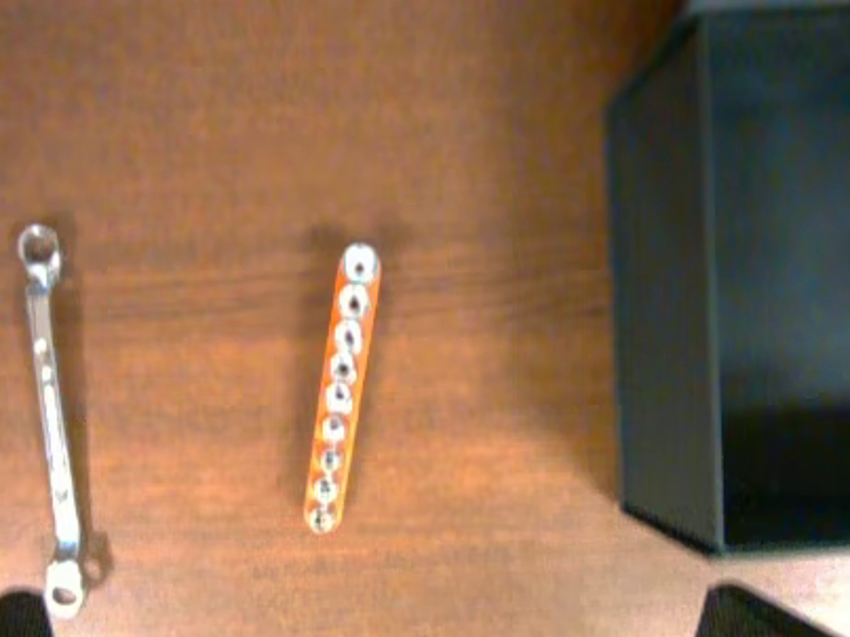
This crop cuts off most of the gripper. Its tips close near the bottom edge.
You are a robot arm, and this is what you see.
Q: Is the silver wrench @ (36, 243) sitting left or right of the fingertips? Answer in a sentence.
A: Pretty sure it's left.
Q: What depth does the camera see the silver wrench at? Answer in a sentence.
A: Its depth is about 298mm.
